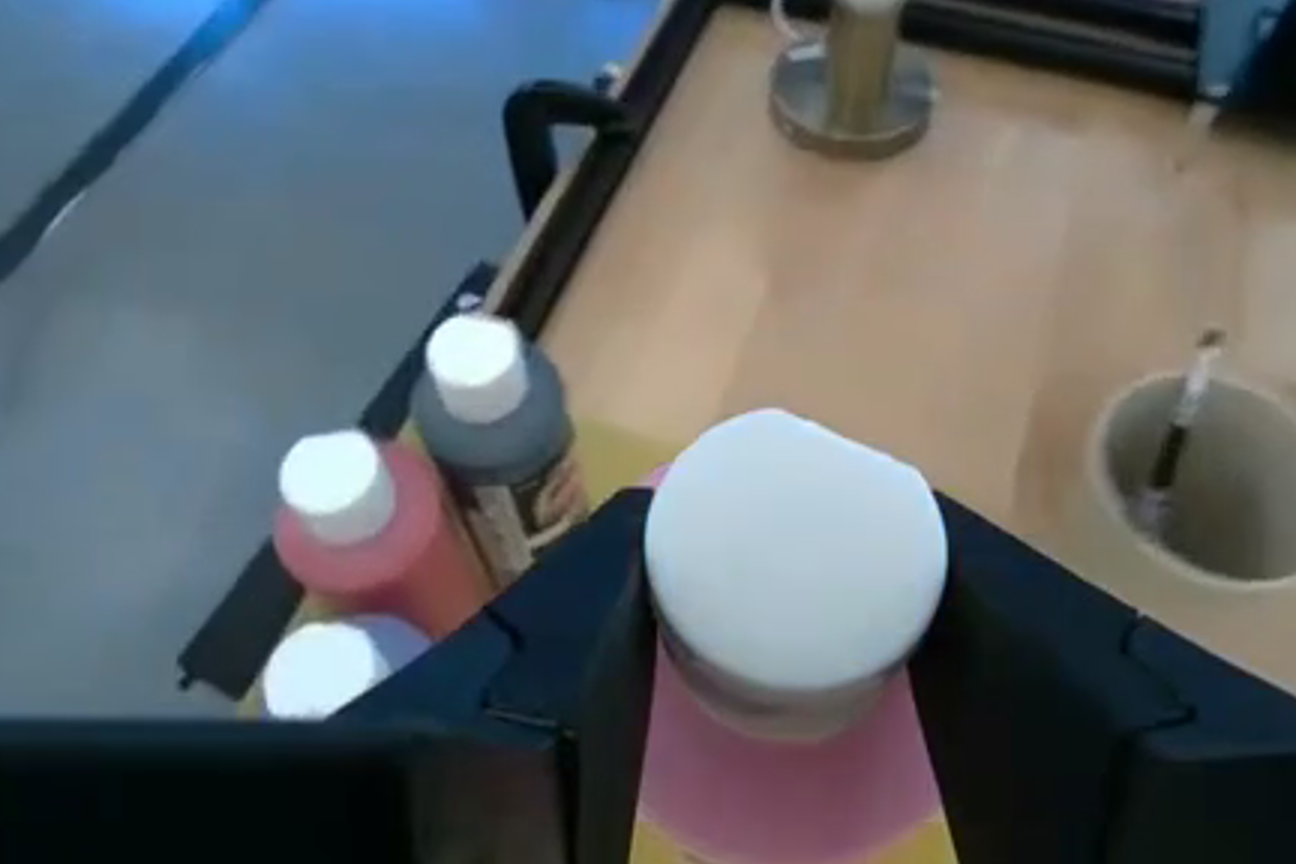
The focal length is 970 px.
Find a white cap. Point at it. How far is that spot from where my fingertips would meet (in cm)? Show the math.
Where the fingertips would meet: pixel (774, 533), depth ≈ 11.0 cm
White cap: pixel (478, 370), depth ≈ 28.7 cm
Forward = object depth − fingertip depth = 28.7 − 11.0 = 17.7 cm
Right of the fingertips ≈ -7.1 cm
Down from the fingertips ≈ -1.7 cm
Straight-line distance = √(forward² + right² + down²) = √(17.7² + (-7.1)² + (-1.7)²) = 19.1 cm
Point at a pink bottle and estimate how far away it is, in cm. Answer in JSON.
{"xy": [370, 550], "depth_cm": 28.0}
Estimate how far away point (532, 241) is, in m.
0.509
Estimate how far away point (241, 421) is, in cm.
146.2
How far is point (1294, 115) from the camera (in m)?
0.560
